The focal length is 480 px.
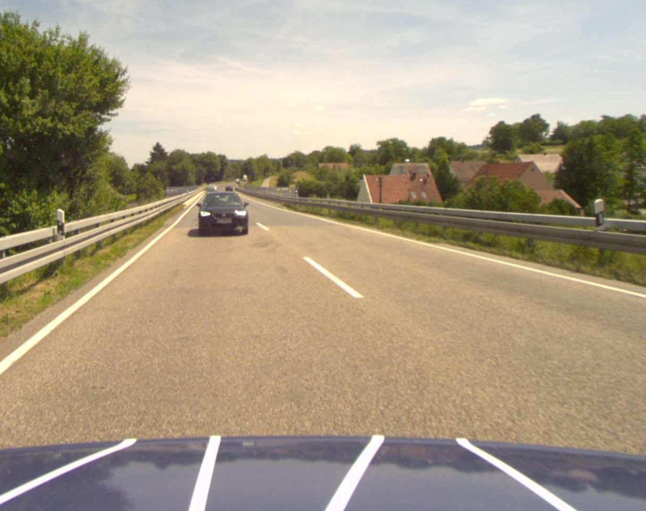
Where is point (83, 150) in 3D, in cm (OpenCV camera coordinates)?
(-1115, -477, 2027)

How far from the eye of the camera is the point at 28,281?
638cm

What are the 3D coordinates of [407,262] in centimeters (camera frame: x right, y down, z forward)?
(172, 11, 1148)

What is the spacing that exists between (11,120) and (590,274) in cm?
1848

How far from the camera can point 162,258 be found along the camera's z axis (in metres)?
11.6

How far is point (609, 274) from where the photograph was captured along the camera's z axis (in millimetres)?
10041

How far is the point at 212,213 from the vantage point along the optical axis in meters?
15.9

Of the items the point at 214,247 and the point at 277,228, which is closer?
the point at 214,247

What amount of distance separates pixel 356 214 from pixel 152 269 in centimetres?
1469

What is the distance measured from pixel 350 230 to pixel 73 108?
12114 millimetres

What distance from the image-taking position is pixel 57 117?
17.1 metres

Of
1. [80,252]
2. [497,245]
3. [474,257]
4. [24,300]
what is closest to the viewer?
[24,300]

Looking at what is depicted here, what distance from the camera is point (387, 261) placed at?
1141 cm

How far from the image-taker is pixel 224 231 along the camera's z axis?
18746 millimetres

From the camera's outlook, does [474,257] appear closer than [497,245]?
Yes

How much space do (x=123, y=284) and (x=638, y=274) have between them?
29.1 feet

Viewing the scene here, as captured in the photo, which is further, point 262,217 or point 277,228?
point 262,217

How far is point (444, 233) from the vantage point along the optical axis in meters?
16.0

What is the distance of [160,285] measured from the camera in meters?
8.31

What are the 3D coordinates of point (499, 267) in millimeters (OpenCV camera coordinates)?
(3409, 183, 10989)

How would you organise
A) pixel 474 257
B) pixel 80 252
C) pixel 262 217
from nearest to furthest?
pixel 80 252
pixel 474 257
pixel 262 217

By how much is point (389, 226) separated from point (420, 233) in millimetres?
3346

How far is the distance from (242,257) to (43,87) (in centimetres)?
1250
